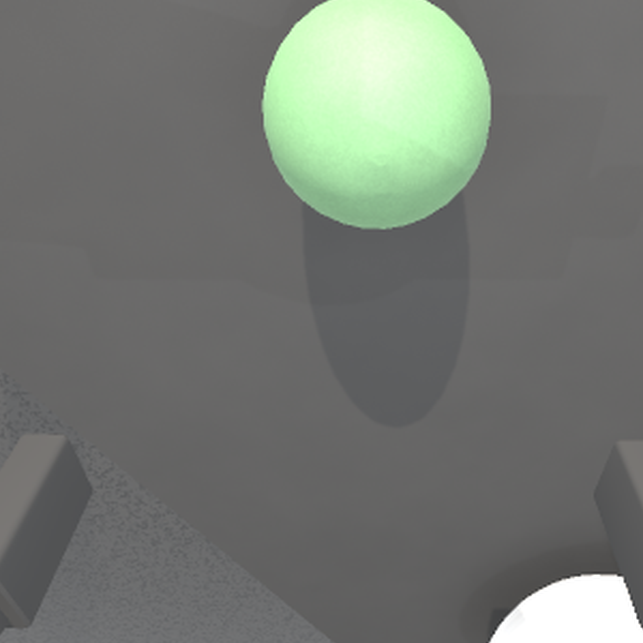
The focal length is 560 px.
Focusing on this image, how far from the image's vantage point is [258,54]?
0.16 m

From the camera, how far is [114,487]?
1379 millimetres

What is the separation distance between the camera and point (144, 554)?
155.4 centimetres

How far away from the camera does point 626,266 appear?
19.3 centimetres

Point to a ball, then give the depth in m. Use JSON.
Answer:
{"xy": [376, 108], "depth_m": 0.112}

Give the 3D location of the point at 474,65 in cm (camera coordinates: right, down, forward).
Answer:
(3.5, -5.8, 11.9)

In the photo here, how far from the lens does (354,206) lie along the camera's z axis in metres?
0.13

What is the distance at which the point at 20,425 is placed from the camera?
4.121 ft

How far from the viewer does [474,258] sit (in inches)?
7.69

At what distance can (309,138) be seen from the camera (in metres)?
0.12
